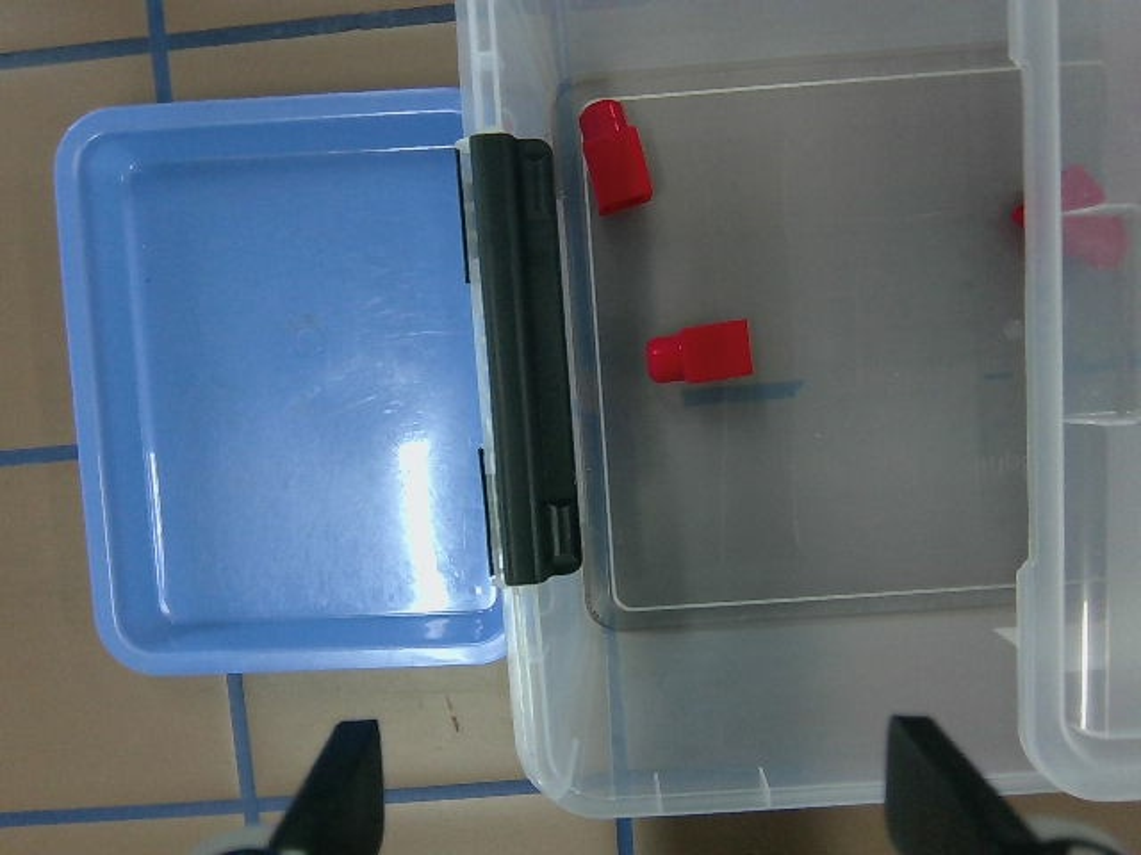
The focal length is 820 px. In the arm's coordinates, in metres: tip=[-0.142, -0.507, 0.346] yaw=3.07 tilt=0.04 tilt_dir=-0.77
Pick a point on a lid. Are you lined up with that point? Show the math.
Lid: pixel (271, 342)
Where the gripper would land: (613, 479)
Error right in the picture: about -0.209 m
Error up in the picture: about 0.086 m
Picture right, in the arm's axes = (cos(yaw), sin(yaw)) = (cos(3.07), sin(3.07)) = (-0.997, 0.072)
Picture up, in the arm's axes = (-sin(yaw), cos(yaw)) = (-0.072, -0.997)
Move = error right * picture right + error up * picture up = -0.209 * (-0.997, 0.072) + 0.086 * (-0.072, -0.997) = (0.202, -0.101) m
New position = tip + move = (-0.142, -0.507) + (0.202, -0.101) = (0.060, -0.608) m
Length of the move = sqrt(0.202^2 + (-0.101)^2) = 0.226 m
Lined up (within 0.02 m)? 0.226 >= 0.02, so no
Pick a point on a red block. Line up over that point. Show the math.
Red block: pixel (612, 143)
Where the gripper would land: (613, 479)
Error right in the picture: about 0.001 m
Error up in the picture: about 0.193 m
Picture right, in the arm's axes = (cos(yaw), sin(yaw)) = (cos(3.07), sin(3.07)) = (-0.997, 0.072)
Picture up, in the arm's axes = (-sin(yaw), cos(yaw)) = (-0.072, -0.997)
Move = error right * picture right + error up * picture up = 0.001 * (-0.997, 0.072) + 0.193 * (-0.072, -0.997) = (-0.015, -0.192) m
New position = tip + move = (-0.142, -0.507) + (-0.015, -0.192) = (-0.157, -0.699) m
Length of the move = sqrt((-0.015)^2 + (-0.192)^2) = 0.193 m
Lined up already (within 0.02 m)? 0.193 >= 0.02, so no
